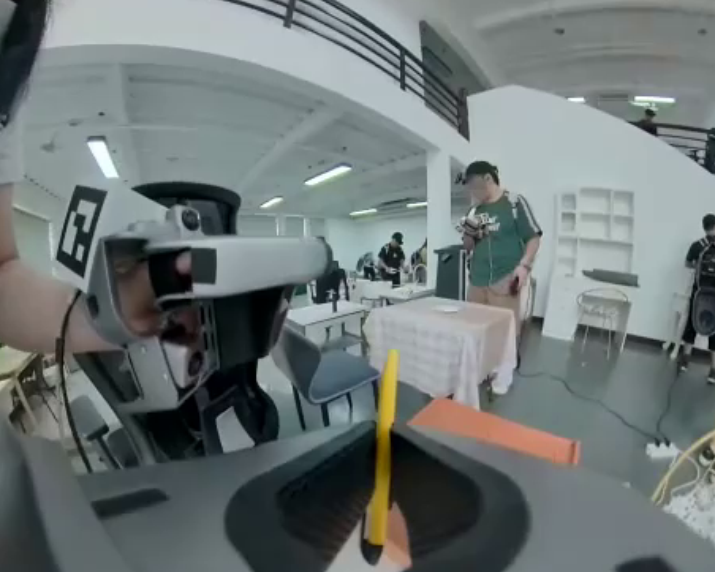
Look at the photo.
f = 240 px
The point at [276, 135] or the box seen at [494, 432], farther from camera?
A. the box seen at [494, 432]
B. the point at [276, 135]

B

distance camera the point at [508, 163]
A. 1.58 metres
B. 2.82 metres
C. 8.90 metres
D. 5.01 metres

B

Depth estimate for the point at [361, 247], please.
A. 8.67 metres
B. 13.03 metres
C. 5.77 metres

C

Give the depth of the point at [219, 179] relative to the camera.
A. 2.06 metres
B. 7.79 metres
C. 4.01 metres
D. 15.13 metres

C

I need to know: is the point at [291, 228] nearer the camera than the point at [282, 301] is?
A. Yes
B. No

B

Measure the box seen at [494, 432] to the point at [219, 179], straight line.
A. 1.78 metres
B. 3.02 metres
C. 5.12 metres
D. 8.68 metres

C

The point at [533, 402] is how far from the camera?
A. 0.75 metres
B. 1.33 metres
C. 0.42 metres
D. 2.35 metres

B

